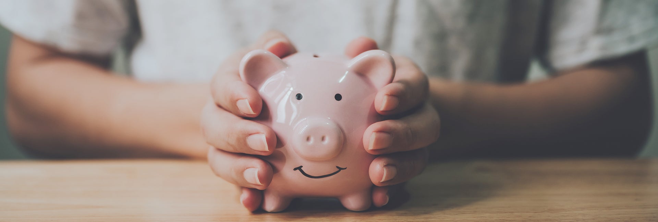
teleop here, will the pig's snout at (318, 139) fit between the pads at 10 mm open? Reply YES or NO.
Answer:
NO
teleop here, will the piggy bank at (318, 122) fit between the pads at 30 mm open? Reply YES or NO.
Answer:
NO
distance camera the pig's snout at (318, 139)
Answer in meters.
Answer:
0.247 m or so.
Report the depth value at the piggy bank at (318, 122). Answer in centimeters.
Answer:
24.9 cm, roughly.
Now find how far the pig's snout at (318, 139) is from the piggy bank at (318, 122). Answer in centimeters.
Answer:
It's about 0.8 cm.
